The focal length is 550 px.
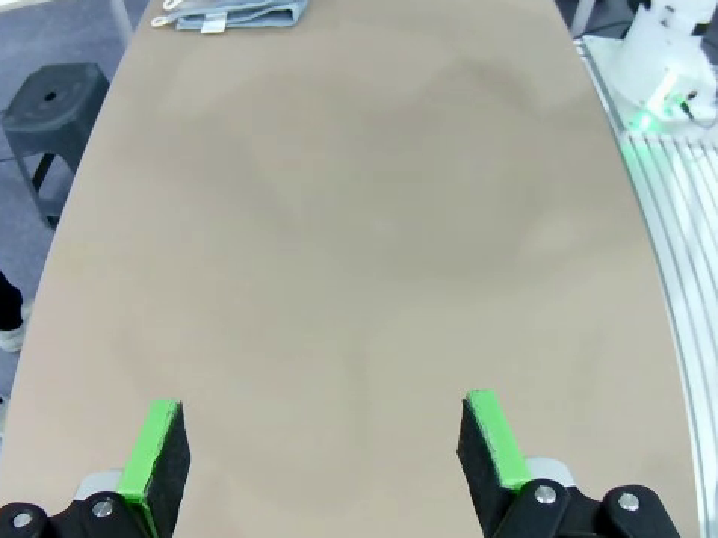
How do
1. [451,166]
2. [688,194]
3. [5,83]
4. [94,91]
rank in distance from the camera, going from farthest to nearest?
1. [5,83]
2. [94,91]
3. [688,194]
4. [451,166]

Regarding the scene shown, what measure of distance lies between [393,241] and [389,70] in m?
0.239

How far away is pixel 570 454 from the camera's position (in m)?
0.399

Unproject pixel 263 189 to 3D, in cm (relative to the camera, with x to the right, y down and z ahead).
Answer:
(-9.1, -7.6, 51.9)

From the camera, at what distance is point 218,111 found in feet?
1.883

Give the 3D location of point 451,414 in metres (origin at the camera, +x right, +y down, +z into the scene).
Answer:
(0.073, 0.114, 0.415)

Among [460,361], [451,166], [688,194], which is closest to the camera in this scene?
[460,361]

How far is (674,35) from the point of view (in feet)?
2.190

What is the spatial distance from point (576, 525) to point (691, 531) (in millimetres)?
394

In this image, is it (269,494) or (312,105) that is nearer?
(269,494)

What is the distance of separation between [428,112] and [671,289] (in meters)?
0.391

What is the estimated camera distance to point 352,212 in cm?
50.8

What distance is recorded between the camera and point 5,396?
1.269 meters

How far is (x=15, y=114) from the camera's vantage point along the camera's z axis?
47.69 inches

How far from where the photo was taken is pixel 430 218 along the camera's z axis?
1.666 ft

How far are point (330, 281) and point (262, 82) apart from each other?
0.893ft

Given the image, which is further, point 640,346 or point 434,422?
point 640,346

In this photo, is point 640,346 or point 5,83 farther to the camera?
point 5,83

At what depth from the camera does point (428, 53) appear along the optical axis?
0.632m

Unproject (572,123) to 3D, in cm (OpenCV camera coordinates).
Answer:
(24.5, -16.5, 58.2)

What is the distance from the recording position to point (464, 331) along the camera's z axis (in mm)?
452

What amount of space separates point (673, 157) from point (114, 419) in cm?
83.0

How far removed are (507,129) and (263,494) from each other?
438 mm
